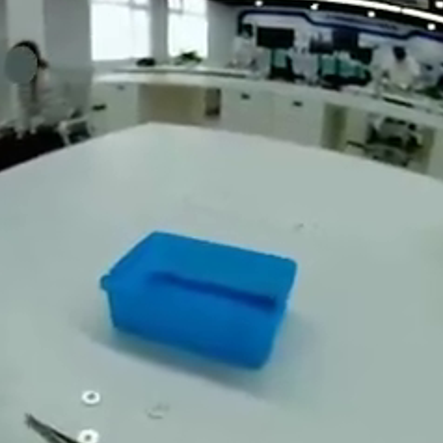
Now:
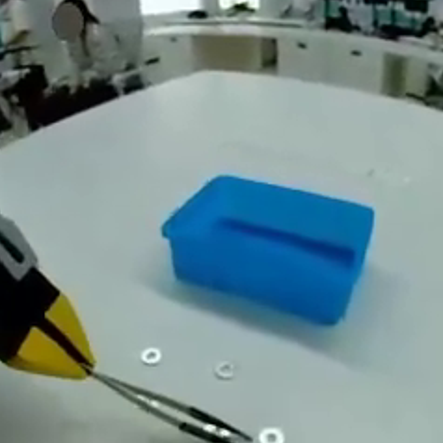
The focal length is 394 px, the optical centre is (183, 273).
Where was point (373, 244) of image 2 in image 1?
[294, 294]
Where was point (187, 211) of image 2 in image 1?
[123, 265]
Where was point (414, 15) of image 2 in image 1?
[358, 64]
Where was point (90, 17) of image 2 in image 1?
[42, 63]
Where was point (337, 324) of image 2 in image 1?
[261, 367]
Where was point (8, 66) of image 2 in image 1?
out of view
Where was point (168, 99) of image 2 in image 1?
[110, 152]
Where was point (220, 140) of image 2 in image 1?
[158, 195]
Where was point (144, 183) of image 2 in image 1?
[84, 236]
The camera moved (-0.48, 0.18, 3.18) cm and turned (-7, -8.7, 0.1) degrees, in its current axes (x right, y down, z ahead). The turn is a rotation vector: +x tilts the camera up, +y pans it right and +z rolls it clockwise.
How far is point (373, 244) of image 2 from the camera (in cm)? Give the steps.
Same point in image 1: (294, 294)
Lens distortion: too large to triangulate
Depth by eye: about 37.7 cm
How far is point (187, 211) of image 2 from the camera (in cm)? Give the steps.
Same point in image 1: (123, 265)
Lens distortion: small
With the camera's turn undone = (123, 265) rotated by (7, 8.7, -0.1) degrees = (183, 217)
Disparity in y = 217 - 211 = 6 px, too small to triangulate
Depth by eye: about 36.3 cm
